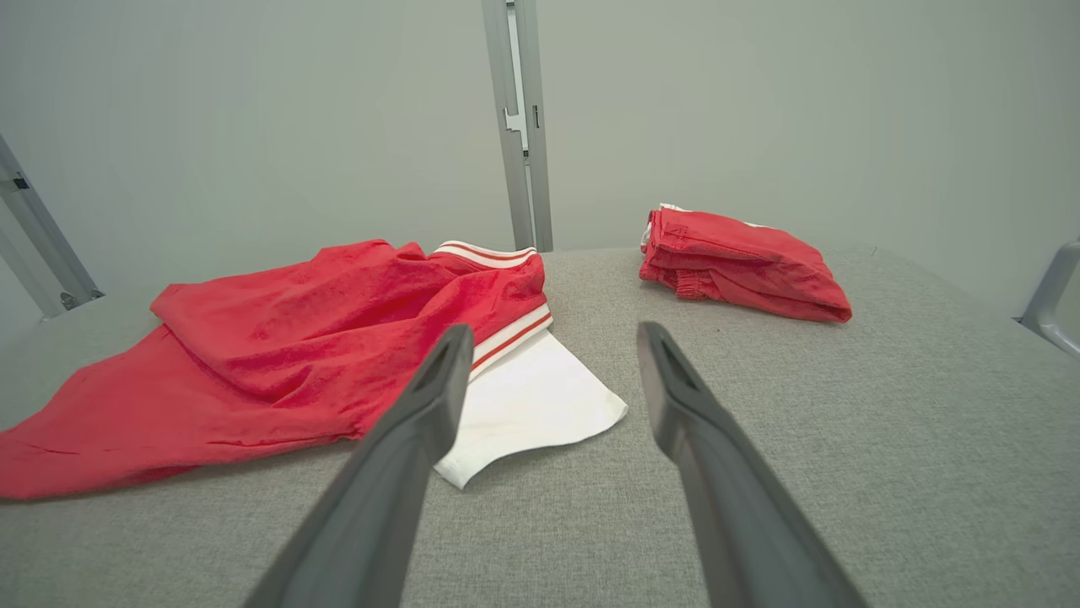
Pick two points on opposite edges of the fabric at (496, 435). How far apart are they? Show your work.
Real size ≈ 11.7 cm
Endpoints: (442, 475), (588, 370)
Apparent size = sqrt((588 - 442)^2 + (475 - 370)^2) = 180 px
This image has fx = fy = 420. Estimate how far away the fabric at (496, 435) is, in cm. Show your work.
Distance = focal length * real size / apparent size = 420 * 11.7 / 180 = 27.3 cm
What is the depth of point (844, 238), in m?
0.77
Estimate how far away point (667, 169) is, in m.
0.73
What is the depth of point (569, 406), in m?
0.26
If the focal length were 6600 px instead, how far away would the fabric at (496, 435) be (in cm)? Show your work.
Distance = focal length * real size / apparent size = 6600 * 11.7 / 180 = 429.0 cm
